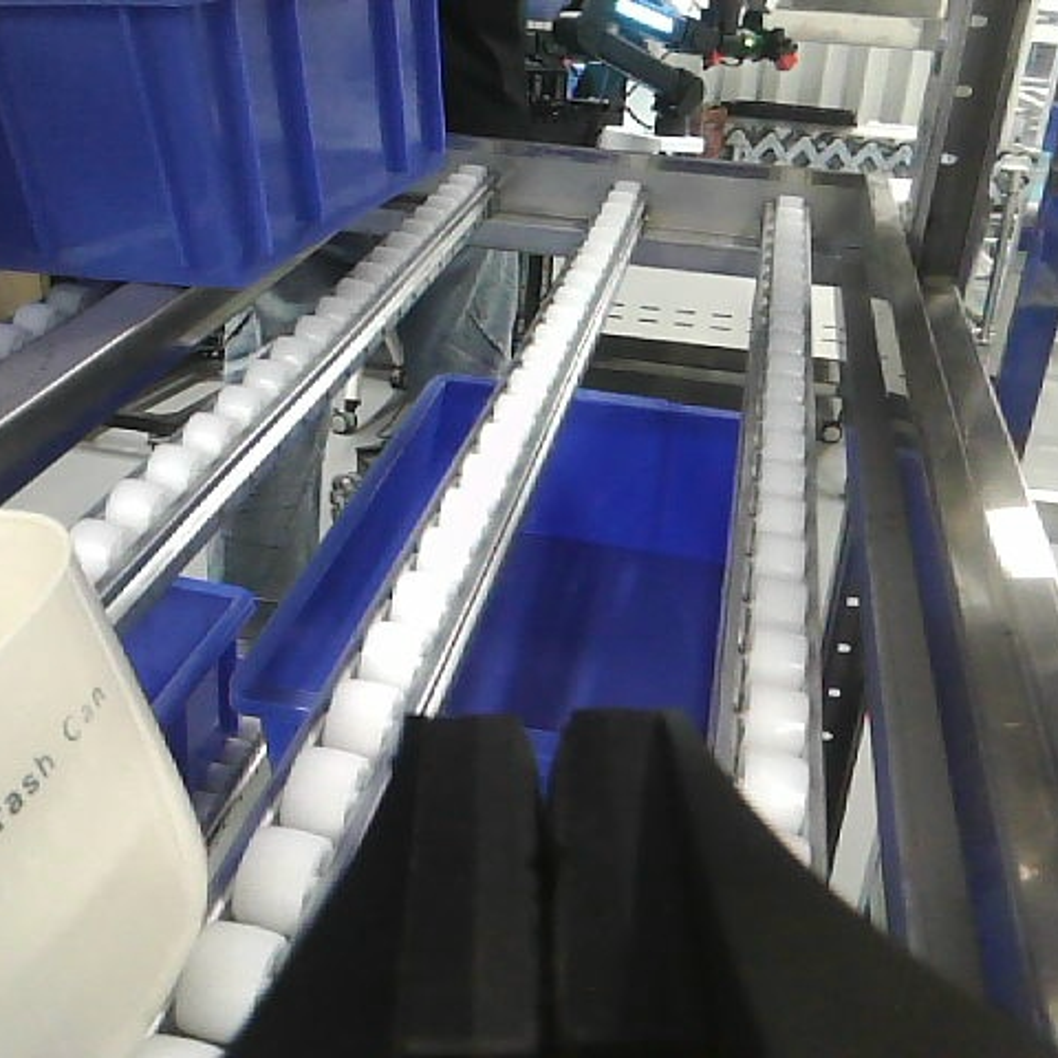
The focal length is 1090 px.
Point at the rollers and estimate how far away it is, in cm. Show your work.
Location: (358, 717)
Edge pixels: (353, 749), (372, 681)
Apparent size = sqrt((372 - 353)^2 + (749 - 681)^2) = 71 px
Real size ≈ 2.7 cm
Depth = focal length * real size / apparent size = 1090 * 2.7 / 71 = 41.5 cm
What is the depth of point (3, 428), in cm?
48.7
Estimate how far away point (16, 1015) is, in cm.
23.9
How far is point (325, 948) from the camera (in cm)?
8.1
